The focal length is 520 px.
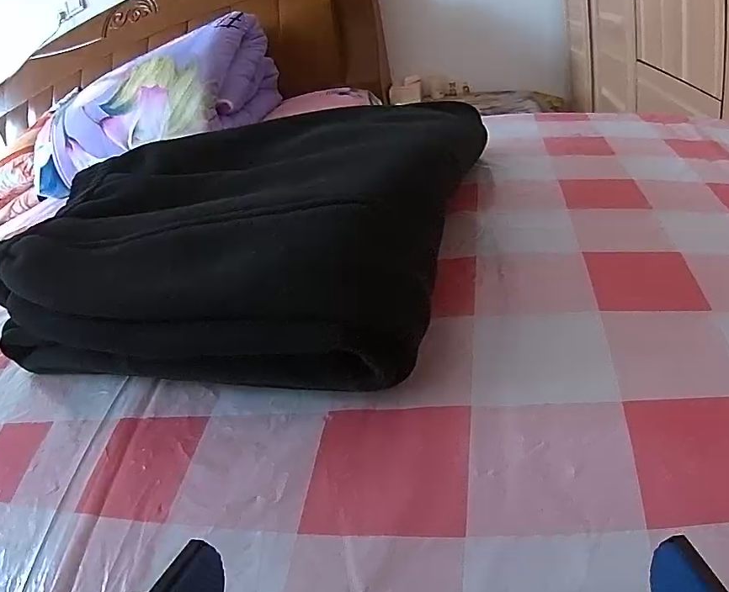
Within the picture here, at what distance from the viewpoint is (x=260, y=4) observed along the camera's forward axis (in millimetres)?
1542

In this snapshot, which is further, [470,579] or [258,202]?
[258,202]

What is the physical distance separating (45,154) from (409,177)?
1.506 m

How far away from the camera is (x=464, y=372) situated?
8.34 inches

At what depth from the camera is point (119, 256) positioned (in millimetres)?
249

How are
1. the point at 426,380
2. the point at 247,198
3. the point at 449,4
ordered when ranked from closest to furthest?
1. the point at 426,380
2. the point at 247,198
3. the point at 449,4

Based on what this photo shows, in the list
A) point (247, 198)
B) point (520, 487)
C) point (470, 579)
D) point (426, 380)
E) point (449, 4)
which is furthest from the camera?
point (449, 4)

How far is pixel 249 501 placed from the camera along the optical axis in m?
0.182

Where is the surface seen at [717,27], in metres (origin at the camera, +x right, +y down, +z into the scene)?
(0.439, -0.395, 0.515)

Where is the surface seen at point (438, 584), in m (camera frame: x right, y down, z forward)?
(0.021, 0.086, 0.138)

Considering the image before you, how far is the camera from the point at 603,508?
0.471 ft

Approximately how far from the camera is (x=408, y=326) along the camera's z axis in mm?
196

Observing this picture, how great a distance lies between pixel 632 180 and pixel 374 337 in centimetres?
26.5

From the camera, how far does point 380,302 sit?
0.191 meters

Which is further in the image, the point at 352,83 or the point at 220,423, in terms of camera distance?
the point at 352,83

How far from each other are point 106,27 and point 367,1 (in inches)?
40.18

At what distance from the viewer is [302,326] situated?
194 mm

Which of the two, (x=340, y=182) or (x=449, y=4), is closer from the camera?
(x=340, y=182)

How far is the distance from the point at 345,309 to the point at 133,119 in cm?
128.8

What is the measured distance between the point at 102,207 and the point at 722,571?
0.390 meters

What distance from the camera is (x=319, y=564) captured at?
153 millimetres

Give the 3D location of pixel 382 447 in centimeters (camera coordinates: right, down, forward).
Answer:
(0.6, 5.6, 18.9)

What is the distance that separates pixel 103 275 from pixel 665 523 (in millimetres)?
266
